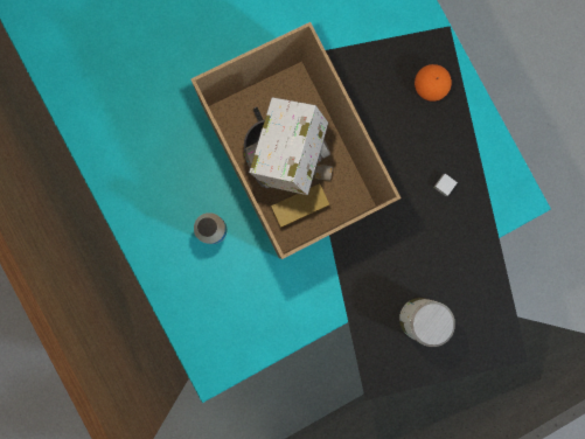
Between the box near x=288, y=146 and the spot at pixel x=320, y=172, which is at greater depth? the spot at pixel x=320, y=172
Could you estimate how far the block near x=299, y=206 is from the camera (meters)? 1.33 metres
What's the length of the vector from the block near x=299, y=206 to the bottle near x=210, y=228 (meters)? 0.18 metres
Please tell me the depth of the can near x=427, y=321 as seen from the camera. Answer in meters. 1.26 metres
